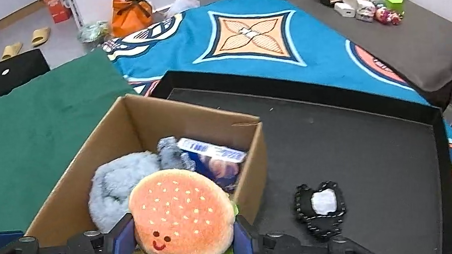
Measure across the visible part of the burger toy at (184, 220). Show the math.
Physical span ≈ 4.2 cm
Edge pixels: (134, 220), (235, 220)
Span in pixels = 235 - 134 = 101 px
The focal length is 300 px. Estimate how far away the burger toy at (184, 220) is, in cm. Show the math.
Distance from the camera = focal length × physical span / span in pixels = 300 × 4.2 / 101 = 12.5 cm
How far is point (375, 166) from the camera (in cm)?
28.9
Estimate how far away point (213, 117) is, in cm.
26.3
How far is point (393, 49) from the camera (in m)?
0.459
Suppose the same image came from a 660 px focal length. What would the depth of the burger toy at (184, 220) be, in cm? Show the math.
Distance from the camera = focal length × physical span / span in pixels = 660 × 4.2 / 101 = 27.4 cm
